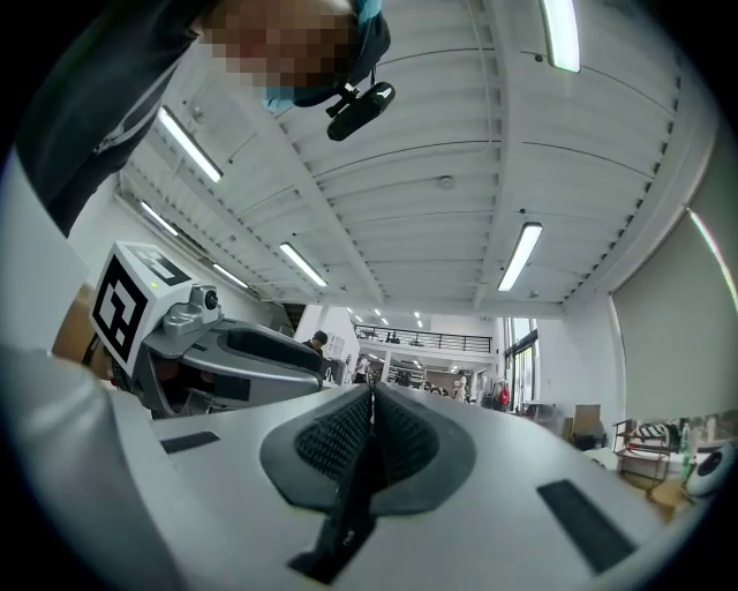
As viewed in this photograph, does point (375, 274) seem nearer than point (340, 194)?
No

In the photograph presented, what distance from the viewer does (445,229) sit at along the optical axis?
2389 mm

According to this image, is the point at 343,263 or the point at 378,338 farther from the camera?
the point at 378,338

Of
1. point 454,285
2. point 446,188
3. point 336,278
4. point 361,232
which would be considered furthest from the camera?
point 336,278

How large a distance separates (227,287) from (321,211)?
17.652 ft

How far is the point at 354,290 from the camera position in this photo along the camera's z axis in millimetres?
4793

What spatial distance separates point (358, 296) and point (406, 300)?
4.664ft

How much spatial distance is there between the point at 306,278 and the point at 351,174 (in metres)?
3.539

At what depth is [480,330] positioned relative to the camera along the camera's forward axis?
5314 millimetres

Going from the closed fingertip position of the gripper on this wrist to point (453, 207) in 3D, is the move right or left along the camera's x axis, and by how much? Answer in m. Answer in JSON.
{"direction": "right", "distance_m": 1.123}

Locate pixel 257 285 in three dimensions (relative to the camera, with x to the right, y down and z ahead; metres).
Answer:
(-4.061, -0.353, 5.588)

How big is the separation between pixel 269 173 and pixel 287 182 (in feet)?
1.096

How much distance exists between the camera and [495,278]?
9.831ft

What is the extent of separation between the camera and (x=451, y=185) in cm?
176.6

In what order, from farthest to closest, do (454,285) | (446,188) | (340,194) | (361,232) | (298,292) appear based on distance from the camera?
(298,292) → (454,285) → (361,232) → (340,194) → (446,188)

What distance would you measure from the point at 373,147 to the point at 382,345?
5279 mm

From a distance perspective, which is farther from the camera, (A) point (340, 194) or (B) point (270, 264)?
(B) point (270, 264)

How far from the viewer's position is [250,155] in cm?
180.2

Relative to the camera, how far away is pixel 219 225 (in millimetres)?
3323

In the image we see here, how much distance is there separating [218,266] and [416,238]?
6.495 meters

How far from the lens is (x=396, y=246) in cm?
298.4

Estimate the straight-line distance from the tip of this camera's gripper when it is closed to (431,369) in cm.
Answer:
689.4

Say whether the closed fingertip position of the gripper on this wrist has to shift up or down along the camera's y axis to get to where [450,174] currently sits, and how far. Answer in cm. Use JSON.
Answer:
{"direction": "up", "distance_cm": 146.8}

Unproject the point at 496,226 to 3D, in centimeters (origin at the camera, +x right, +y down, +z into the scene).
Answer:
(170.0, -92.8, 194.3)

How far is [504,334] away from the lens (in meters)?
5.115

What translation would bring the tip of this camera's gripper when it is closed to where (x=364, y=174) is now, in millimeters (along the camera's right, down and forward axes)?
(-63, -1594, 1841)

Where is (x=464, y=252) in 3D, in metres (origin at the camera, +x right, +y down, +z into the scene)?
(1.589, -0.734, 2.680)
